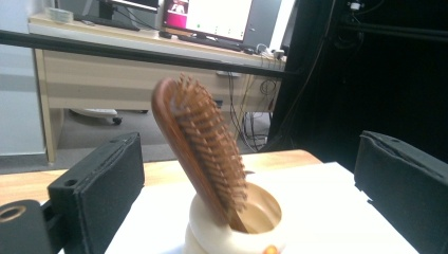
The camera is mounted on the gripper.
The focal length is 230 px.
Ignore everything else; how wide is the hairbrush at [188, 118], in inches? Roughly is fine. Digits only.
2
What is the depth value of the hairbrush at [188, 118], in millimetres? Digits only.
152
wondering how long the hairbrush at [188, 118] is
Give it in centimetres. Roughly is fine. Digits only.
12
